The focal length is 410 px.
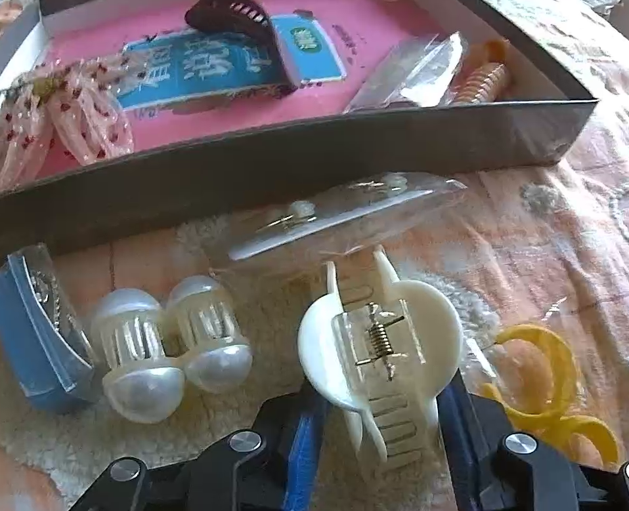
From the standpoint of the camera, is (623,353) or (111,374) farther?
(623,353)

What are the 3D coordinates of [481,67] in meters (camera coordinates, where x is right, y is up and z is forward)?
(0.084, 0.100, 0.182)

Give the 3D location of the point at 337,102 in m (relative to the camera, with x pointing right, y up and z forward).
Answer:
(0.009, 0.072, 0.181)

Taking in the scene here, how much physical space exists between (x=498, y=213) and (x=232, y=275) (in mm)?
111

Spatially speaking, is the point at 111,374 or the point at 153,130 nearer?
the point at 111,374

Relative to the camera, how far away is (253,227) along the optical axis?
0.476 feet

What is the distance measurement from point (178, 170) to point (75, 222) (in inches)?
1.67

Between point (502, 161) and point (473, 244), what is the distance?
4.6 cm

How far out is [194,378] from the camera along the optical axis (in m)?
0.100

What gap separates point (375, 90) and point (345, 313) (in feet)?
0.381

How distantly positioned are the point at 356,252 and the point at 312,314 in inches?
1.12

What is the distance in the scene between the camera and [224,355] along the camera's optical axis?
0.334 ft

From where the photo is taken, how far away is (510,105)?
0.131 meters

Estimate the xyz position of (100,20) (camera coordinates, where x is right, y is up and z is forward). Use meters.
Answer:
(-0.168, 0.173, 0.235)

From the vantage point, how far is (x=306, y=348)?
0.096 m

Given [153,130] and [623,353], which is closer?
[623,353]

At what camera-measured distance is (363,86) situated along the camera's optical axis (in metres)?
0.180

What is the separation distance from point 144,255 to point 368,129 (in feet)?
0.288

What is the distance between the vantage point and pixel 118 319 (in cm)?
9.8

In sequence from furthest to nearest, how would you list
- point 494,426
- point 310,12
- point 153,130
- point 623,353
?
point 310,12
point 153,130
point 623,353
point 494,426

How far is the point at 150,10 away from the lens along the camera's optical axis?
0.240 meters

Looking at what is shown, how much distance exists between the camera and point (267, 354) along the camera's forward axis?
0.124 metres

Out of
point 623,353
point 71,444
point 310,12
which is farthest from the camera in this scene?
point 310,12
